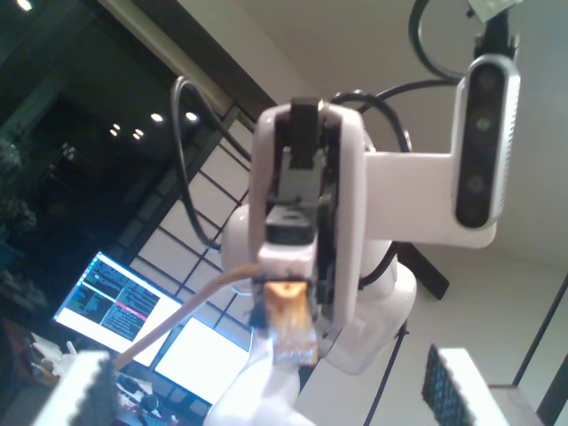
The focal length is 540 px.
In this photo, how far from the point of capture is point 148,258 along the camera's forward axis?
2927mm

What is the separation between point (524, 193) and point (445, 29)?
3.707 ft

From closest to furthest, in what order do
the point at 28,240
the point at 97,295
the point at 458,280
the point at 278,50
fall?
the point at 97,295, the point at 28,240, the point at 278,50, the point at 458,280

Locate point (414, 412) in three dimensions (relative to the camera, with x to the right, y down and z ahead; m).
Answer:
(0.757, 1.145, 3.201)

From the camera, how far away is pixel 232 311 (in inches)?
116.47

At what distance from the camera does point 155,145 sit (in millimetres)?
3188

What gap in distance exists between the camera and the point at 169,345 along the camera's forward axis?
248.3cm

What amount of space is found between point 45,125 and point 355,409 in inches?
94.81

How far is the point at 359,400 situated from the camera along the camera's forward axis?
10.960ft

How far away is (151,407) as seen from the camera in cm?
216.3

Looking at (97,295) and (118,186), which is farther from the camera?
(118,186)

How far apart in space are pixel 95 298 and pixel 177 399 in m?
0.602

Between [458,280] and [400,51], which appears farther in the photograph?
[458,280]

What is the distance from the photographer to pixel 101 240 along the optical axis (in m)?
2.951

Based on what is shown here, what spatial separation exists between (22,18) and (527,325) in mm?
3245

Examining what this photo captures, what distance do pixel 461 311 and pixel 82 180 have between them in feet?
7.940

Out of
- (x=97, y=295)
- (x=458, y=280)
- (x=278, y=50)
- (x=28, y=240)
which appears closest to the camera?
(x=97, y=295)

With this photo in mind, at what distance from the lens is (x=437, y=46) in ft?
7.533

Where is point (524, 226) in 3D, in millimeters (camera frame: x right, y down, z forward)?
(1378, 56, 3146)

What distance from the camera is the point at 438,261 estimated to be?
3812 millimetres

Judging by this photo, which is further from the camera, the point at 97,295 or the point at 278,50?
the point at 278,50

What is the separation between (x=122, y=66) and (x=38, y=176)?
30.88 inches

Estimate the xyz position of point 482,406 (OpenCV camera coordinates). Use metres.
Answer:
(0.036, 0.035, 0.101)
